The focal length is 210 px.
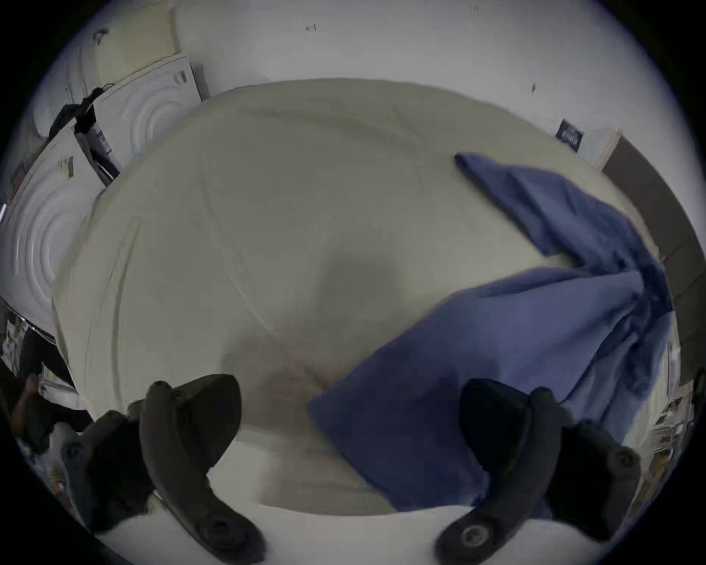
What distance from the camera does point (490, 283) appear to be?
0.402 feet

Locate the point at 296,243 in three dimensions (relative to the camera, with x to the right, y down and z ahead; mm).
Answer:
(-39, -28, 138)

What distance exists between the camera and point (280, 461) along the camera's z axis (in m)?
0.08

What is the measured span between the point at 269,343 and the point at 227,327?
0.102 ft

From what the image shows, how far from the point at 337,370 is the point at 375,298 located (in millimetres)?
46

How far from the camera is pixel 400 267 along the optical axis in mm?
128

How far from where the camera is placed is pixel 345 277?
12.6 cm

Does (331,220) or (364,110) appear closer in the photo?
(331,220)

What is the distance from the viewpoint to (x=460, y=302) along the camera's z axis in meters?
0.12

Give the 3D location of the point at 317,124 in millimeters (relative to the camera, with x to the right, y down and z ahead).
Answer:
(-51, -223, 234)

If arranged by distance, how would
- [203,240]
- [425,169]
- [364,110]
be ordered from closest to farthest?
1. [203,240]
2. [425,169]
3. [364,110]

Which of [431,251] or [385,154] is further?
[385,154]

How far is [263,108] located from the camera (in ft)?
1.01

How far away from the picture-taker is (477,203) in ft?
0.52

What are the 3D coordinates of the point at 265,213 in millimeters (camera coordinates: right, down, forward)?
(-71, -56, 153)

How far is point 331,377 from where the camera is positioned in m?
0.10

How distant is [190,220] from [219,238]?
5.9cm

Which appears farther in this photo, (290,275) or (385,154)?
(385,154)

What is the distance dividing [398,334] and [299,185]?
0.15m

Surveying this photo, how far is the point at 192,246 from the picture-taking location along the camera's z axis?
143mm

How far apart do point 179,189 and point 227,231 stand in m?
0.15

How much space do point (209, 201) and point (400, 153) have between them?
0.20m

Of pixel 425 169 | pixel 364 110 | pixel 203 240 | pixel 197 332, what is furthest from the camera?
pixel 364 110
